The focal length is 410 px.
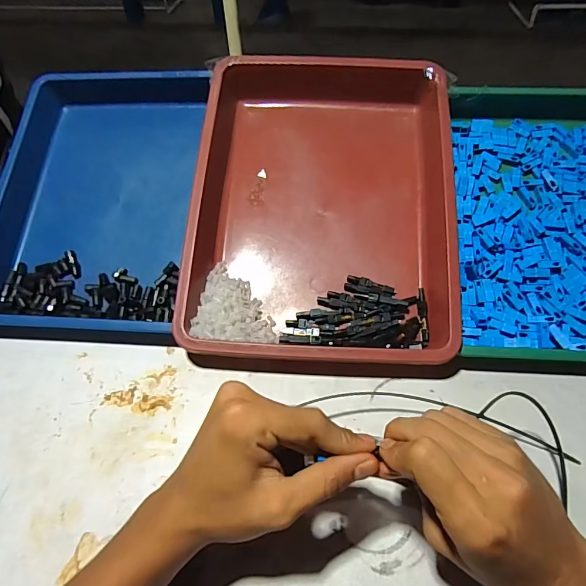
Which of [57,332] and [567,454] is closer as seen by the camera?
[567,454]

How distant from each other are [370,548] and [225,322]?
0.759ft

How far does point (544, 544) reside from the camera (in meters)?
0.196

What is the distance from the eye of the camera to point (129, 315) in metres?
0.435

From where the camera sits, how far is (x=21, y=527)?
1.038 ft

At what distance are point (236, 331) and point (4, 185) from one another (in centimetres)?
31.0

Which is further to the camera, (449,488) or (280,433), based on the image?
(280,433)

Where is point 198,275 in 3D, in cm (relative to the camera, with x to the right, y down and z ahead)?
(-9.2, -1.6, 41.0)

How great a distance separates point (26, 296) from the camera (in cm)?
45.8

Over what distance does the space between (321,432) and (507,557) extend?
106 millimetres

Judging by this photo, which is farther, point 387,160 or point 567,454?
point 387,160

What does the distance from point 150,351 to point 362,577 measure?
27.7 centimetres

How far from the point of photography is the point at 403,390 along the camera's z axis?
38.3 cm

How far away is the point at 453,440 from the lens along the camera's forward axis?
0.212 m

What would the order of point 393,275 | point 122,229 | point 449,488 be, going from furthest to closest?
point 122,229
point 393,275
point 449,488

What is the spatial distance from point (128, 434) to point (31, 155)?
1.182 feet

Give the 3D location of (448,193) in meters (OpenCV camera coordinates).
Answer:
(0.161, -0.102, 0.416)

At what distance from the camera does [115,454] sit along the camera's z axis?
13.87 inches

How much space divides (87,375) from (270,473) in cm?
25.8

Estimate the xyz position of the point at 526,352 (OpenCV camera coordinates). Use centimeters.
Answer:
(22.1, 5.6, 37.5)

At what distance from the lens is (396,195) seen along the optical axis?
1.546 feet

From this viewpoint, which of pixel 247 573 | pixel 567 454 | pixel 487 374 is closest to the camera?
pixel 247 573

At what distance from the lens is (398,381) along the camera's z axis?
1.273 ft
